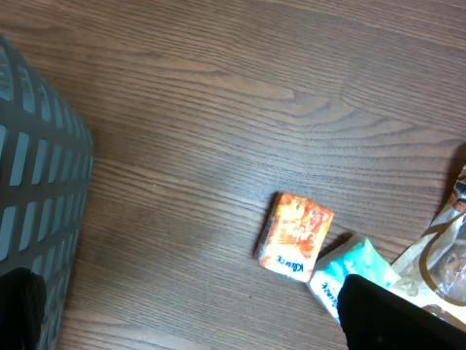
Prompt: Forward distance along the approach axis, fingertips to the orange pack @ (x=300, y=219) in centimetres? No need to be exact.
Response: about 19 cm

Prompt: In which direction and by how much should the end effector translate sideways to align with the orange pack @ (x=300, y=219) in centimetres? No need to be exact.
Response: right: 11 cm

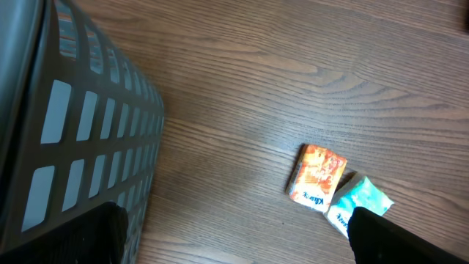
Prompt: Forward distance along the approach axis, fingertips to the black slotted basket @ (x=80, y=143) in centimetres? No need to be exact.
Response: about 3 cm

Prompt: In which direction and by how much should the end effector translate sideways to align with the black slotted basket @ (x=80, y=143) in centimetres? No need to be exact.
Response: left: 8 cm

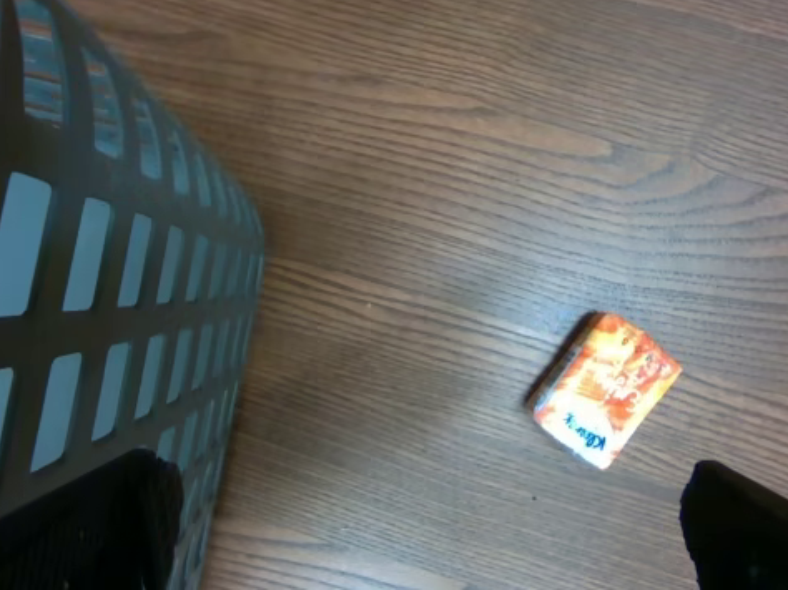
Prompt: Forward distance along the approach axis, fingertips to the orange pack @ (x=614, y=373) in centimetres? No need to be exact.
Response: about 18 cm

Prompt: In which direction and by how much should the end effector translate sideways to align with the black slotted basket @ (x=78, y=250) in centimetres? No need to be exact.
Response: left: 8 cm

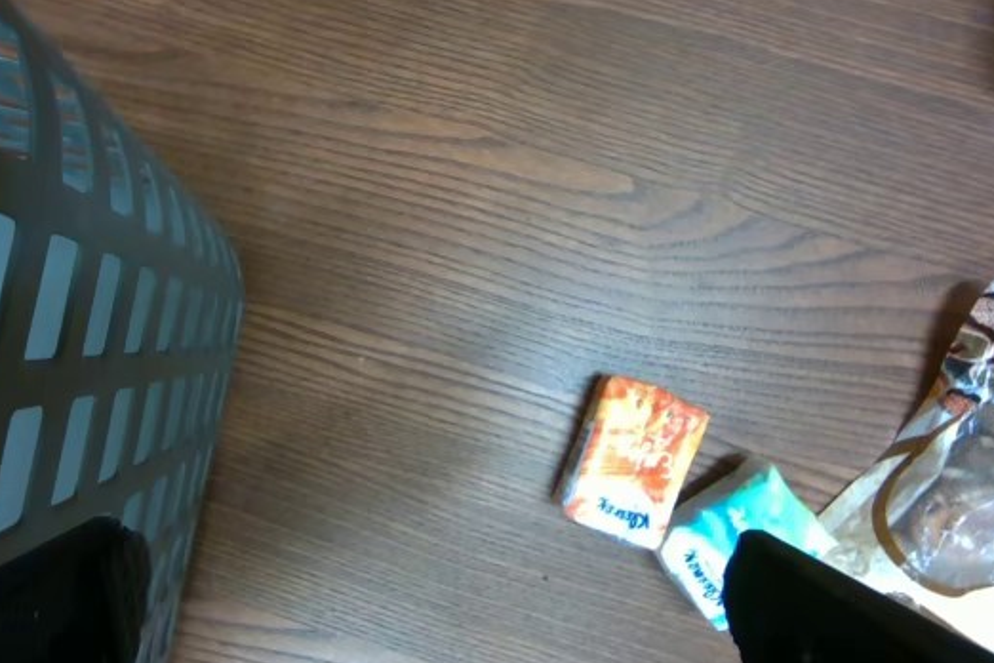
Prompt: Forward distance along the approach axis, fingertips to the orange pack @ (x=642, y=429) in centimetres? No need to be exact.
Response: about 19 cm

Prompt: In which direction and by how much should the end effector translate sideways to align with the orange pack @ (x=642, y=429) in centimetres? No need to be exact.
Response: right: 11 cm

